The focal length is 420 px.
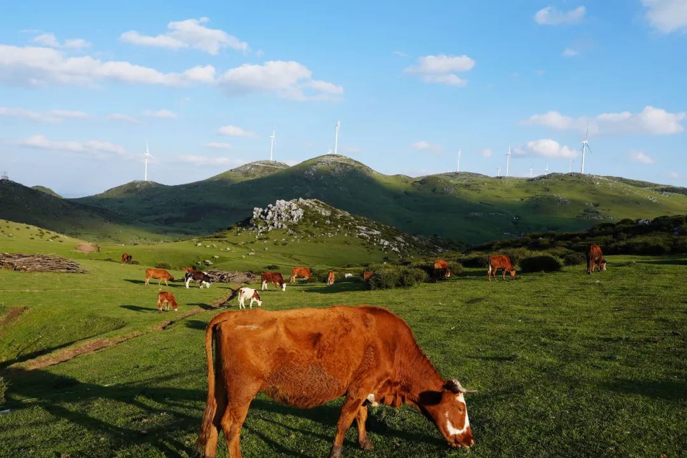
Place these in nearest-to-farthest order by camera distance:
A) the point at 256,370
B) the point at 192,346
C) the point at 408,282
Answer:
the point at 256,370 → the point at 192,346 → the point at 408,282

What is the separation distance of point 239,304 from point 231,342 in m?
26.7

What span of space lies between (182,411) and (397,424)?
233 inches

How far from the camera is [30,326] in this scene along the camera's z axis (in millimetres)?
27109

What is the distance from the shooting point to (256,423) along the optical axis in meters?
9.77

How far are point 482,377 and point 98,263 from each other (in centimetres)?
5103

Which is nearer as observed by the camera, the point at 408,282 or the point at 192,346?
the point at 192,346

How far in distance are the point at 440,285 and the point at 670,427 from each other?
27032mm

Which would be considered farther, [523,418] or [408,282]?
[408,282]

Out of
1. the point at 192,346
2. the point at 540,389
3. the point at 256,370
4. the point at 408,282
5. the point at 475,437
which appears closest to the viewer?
the point at 256,370

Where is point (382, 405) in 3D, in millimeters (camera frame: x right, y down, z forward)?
(1001, 4526, 10648)

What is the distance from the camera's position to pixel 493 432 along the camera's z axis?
8875 millimetres

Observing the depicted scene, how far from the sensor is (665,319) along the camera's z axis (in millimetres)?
18438

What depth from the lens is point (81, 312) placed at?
1155 inches

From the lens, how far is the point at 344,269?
61.9 metres

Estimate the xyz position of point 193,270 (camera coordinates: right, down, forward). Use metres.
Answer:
(-17.36, 4.87, 48.22)

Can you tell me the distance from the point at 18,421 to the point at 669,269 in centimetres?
3855

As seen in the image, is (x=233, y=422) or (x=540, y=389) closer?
(x=233, y=422)

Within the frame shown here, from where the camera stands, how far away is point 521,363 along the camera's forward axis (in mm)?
13922

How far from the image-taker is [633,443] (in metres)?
8.16

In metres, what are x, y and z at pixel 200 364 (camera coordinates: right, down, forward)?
(-5.92, 5.61, 17.23)

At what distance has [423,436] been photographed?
891 centimetres

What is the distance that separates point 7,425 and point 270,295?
91.0ft
